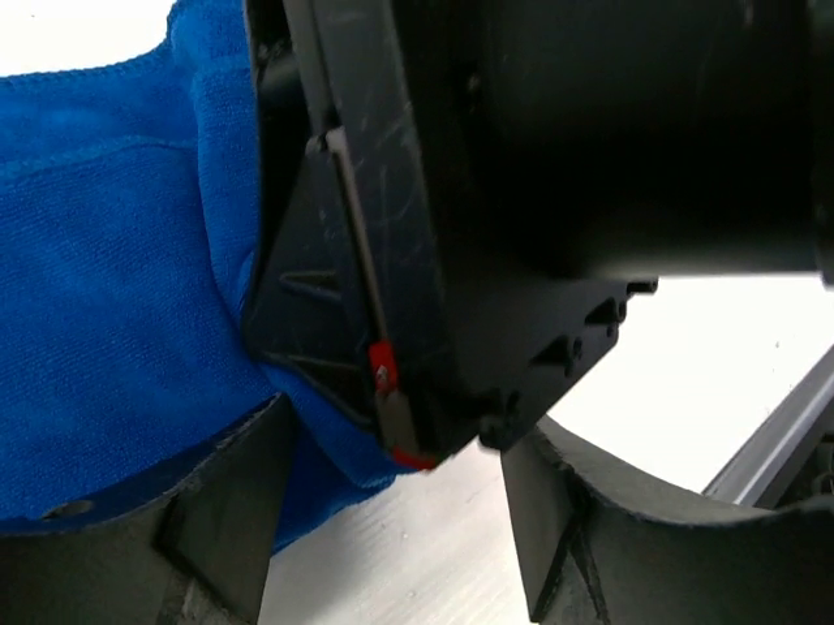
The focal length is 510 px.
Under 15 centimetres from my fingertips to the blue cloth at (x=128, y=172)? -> Yep.
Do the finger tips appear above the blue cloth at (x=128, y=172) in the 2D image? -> Nope.
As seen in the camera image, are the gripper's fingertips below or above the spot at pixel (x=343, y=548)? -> Above.
